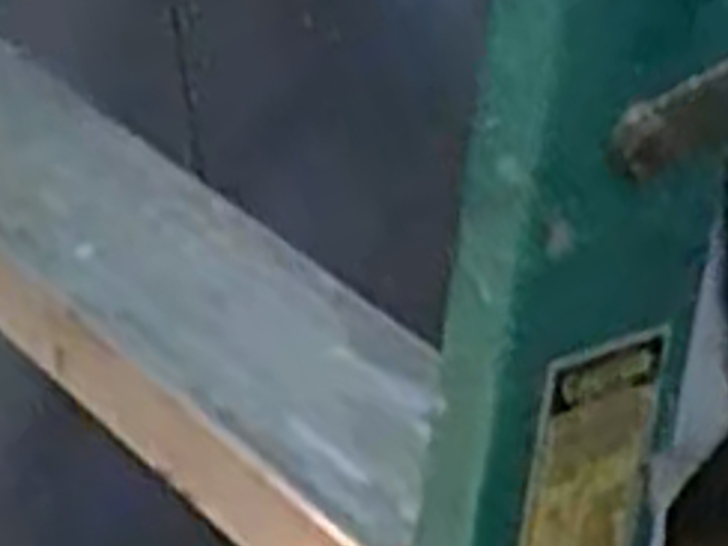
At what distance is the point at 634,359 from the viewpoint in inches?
20.53

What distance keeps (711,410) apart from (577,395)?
1.095 metres

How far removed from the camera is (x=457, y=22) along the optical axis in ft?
3.529

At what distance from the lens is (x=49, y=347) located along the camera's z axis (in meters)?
0.677

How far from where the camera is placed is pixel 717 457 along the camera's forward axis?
1628 millimetres

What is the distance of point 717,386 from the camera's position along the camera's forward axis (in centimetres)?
156.0

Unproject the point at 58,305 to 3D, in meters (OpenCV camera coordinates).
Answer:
(-0.108, 0.011, 0.678)

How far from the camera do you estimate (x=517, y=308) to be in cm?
51.0

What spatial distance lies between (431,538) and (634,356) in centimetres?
8.2

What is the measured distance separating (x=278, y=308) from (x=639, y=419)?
0.582 feet

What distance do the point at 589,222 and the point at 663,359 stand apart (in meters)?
0.057

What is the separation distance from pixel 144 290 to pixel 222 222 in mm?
43

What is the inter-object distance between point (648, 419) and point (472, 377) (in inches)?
2.37

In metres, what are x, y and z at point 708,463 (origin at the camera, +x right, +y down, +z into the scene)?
(0.307, 0.171, 1.634)

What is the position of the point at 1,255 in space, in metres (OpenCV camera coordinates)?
(-0.136, -0.007, 0.720)

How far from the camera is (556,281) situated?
20.09 inches

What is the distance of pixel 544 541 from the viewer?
20.90 inches

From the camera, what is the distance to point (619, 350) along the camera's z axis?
1.700 feet
